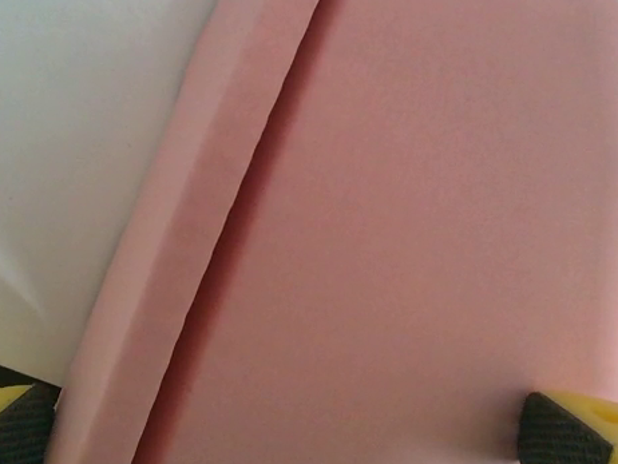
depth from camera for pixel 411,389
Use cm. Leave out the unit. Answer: 8.8
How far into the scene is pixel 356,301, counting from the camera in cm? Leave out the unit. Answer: 8.3
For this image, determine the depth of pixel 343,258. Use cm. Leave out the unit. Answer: 8.1
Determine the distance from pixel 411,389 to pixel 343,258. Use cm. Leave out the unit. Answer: 2.5
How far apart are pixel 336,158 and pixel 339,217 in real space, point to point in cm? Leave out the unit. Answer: 0.9
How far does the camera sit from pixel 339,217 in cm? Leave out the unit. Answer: 8.0
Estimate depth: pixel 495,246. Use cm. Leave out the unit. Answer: 9.4
